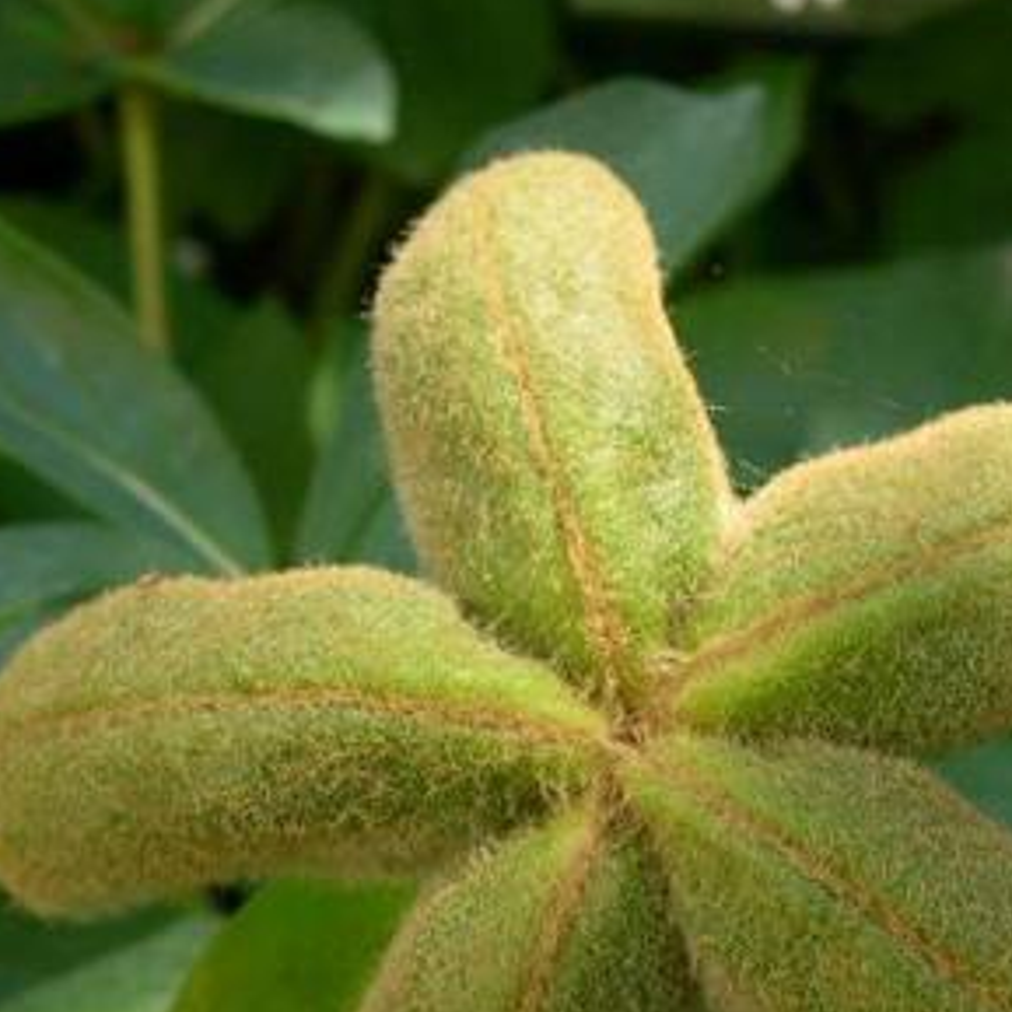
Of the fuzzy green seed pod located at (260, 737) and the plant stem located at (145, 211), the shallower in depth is the fuzzy green seed pod.
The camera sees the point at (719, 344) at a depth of 0.31 meters.
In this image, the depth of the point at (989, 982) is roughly 0.20 meters.
